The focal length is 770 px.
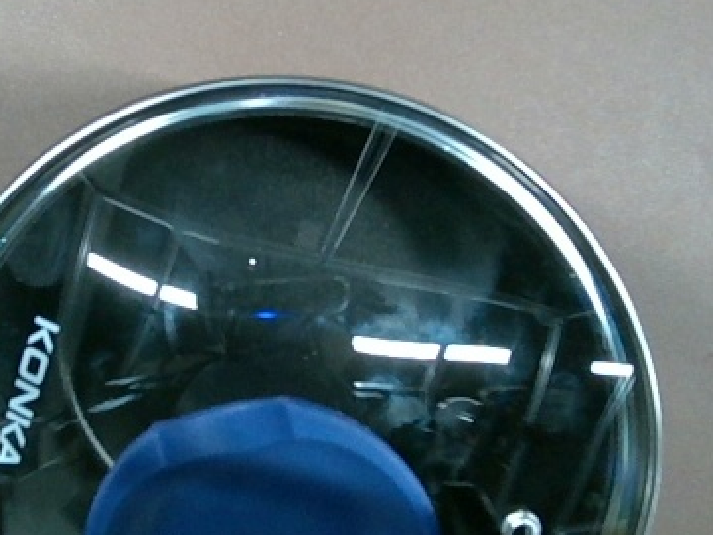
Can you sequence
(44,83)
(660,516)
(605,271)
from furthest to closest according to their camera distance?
(660,516), (44,83), (605,271)

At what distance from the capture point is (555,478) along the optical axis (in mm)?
187

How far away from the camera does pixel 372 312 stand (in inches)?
7.80

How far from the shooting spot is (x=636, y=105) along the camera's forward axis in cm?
25.4

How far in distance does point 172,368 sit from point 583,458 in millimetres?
101

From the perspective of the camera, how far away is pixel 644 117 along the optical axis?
0.255 m

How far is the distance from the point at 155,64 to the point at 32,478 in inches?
5.22

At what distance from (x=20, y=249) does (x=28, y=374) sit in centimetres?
3.2

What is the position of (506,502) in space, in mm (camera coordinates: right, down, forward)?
(36, 58, 195)

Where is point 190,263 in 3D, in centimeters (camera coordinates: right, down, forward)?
(-4.3, -0.1, 19.5)

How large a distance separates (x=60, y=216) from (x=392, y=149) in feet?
0.268

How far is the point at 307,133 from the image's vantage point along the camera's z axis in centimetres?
19.5

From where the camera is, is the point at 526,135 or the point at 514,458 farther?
the point at 526,135

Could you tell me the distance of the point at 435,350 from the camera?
0.637 feet

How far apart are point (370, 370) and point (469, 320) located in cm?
2.7

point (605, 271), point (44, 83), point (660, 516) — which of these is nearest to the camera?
point (605, 271)

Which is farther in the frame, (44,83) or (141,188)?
(44,83)

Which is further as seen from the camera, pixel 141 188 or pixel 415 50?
pixel 415 50

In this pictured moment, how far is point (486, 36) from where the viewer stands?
247 millimetres

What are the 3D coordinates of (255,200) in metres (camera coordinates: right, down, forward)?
(-0.027, -0.018, 0.200)

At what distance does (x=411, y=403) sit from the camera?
192 millimetres

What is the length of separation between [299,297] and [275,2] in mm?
101

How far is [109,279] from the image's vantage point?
0.186 m
